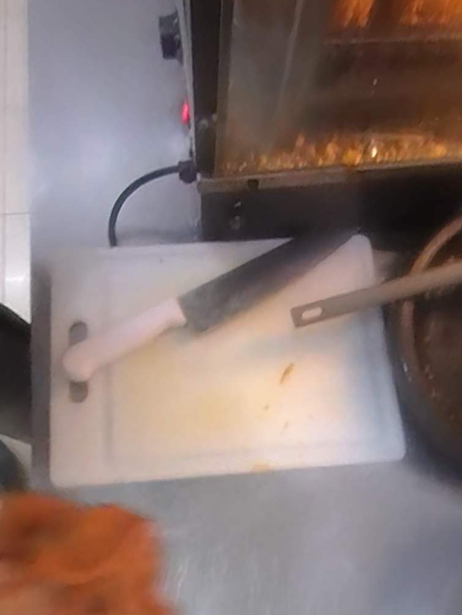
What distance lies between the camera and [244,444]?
0.461 m

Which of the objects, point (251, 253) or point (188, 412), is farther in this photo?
point (251, 253)

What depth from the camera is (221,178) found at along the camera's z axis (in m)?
0.429

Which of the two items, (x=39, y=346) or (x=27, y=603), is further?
(x=39, y=346)

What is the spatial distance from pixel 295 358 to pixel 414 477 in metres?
0.176

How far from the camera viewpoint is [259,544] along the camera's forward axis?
44.6 cm

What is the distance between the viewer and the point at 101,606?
0.388m

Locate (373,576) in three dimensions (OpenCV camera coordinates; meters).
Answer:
(0.145, 0.278, 0.469)

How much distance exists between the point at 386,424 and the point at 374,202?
225 mm

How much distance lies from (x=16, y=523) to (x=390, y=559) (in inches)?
14.72

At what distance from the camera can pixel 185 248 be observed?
1.702 ft

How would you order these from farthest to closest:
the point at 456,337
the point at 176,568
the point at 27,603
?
the point at 456,337 → the point at 176,568 → the point at 27,603

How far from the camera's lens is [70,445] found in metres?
0.450

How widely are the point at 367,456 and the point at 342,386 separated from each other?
0.074 metres

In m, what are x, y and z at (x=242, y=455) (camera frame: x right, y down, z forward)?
(0.010, 0.148, 0.459)

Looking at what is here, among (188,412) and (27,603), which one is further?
(188,412)

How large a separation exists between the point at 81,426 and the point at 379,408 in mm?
297

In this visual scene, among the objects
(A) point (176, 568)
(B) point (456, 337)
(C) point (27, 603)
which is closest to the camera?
(C) point (27, 603)

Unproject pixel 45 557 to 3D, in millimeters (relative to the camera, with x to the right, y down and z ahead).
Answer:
(-160, 216, 385)

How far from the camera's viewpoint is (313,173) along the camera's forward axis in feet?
1.440

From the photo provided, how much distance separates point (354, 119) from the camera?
42.0 cm

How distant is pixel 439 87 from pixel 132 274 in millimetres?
325

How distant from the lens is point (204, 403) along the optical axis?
0.468 metres
